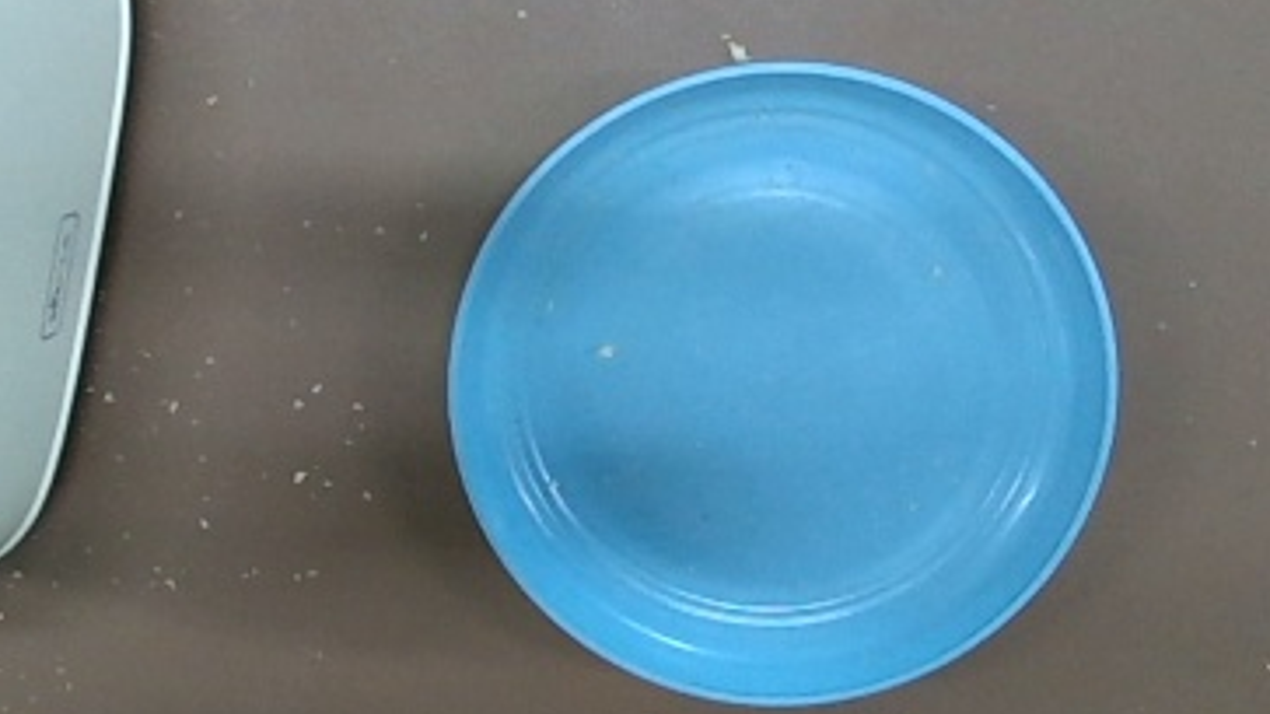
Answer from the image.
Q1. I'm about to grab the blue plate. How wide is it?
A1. 199 mm

